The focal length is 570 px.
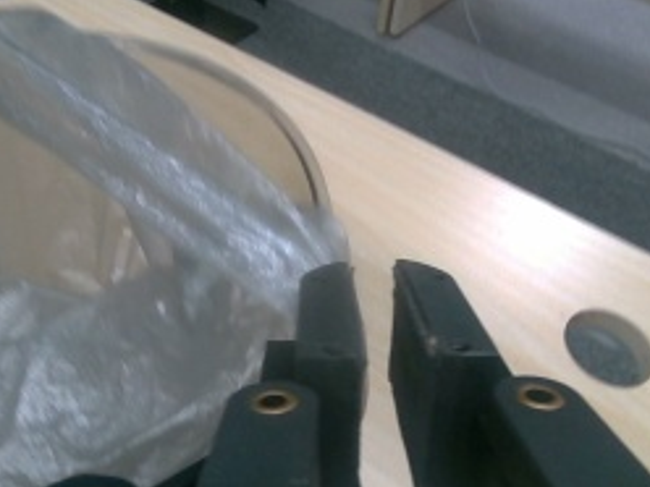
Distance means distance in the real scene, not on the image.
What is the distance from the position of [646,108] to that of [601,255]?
151.8 centimetres

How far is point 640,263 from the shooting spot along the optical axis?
0.36m

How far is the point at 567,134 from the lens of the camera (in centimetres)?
151.9

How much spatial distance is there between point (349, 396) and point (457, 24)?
6.344ft

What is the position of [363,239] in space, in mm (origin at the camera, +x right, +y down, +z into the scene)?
(23, -2, 351)

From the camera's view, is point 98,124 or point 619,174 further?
point 619,174

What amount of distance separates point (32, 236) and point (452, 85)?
1551 mm

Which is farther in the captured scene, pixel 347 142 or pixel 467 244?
pixel 347 142

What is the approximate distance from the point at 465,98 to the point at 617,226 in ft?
1.74

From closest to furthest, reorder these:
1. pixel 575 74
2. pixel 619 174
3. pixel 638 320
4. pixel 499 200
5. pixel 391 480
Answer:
pixel 391 480 → pixel 638 320 → pixel 499 200 → pixel 619 174 → pixel 575 74

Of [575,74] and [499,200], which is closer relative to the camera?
[499,200]

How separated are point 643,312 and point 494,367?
0.31 meters

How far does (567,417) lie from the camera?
2.54 inches

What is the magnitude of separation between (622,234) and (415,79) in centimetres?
68.1

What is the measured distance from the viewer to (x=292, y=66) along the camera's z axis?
1.59 metres

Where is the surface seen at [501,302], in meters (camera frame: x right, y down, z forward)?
(0.102, 0.034, 0.328)

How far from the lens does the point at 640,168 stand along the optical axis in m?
1.46

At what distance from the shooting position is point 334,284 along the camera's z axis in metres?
0.10

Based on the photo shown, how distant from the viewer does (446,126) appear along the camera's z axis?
58.50 inches

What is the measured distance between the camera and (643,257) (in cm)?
36.1

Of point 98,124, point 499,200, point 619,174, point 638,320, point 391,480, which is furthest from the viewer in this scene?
point 619,174

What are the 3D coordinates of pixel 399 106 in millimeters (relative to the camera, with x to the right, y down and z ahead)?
(197, -362, 1525)

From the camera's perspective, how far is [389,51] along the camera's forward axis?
169.1cm
